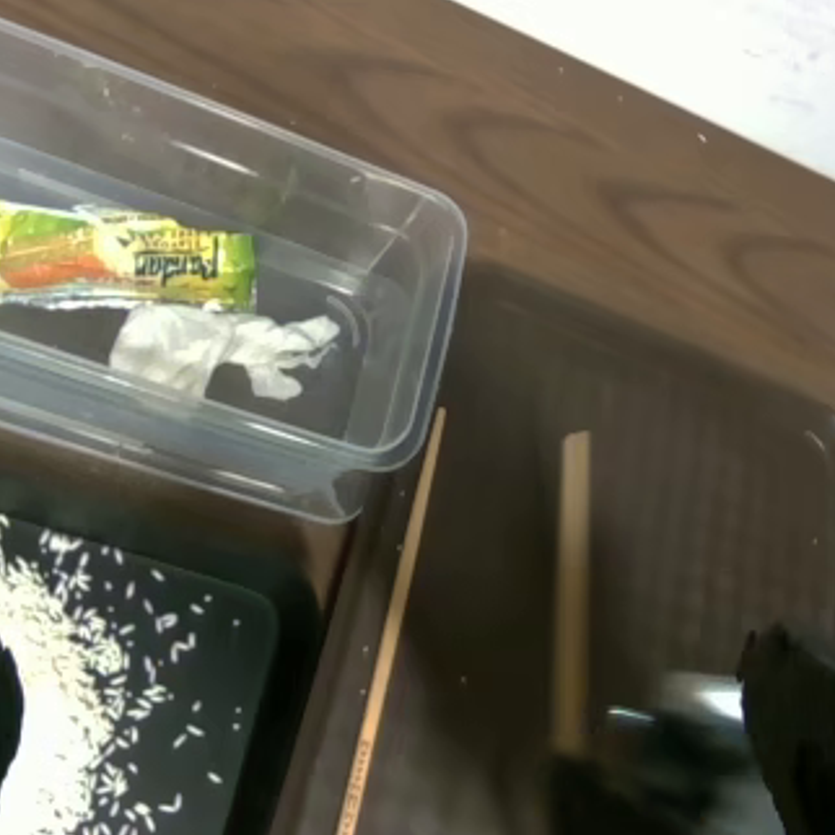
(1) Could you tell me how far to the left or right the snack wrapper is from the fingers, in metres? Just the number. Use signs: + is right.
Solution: -0.136
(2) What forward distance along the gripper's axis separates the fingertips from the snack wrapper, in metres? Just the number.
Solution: 0.321
